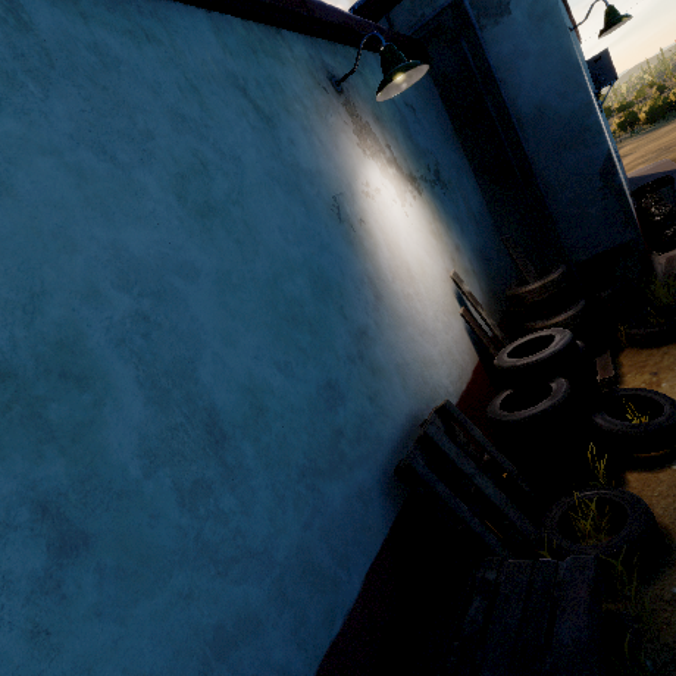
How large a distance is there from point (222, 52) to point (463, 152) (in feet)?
14.4

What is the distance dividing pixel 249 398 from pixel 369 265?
168 centimetres

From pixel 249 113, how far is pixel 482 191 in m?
4.55

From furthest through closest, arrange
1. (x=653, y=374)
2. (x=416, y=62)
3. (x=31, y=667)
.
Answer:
(x=653, y=374) > (x=416, y=62) > (x=31, y=667)

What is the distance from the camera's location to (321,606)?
2.14m

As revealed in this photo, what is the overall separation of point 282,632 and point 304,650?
0.16 metres

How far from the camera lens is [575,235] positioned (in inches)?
249

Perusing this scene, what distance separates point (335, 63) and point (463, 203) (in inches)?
93.1

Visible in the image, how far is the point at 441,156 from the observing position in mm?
5753

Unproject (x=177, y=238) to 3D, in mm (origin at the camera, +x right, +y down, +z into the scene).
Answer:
(-732, -445, 2256)

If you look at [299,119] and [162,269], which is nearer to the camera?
[162,269]

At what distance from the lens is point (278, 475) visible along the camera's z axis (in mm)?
2220

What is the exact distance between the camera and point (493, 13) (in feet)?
19.4

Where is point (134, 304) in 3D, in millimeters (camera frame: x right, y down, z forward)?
(-815, -125, 1971)

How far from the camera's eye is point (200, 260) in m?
2.32

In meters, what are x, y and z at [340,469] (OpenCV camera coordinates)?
(0.02, 0.74, 2.56)

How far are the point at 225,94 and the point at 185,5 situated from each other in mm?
525

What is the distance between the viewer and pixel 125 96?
2318 millimetres

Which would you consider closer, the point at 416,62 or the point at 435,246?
the point at 416,62

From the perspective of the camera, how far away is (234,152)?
2.78m

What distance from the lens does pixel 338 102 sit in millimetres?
4036

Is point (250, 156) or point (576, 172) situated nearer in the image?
point (250, 156)

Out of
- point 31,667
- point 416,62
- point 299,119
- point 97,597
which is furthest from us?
point 416,62
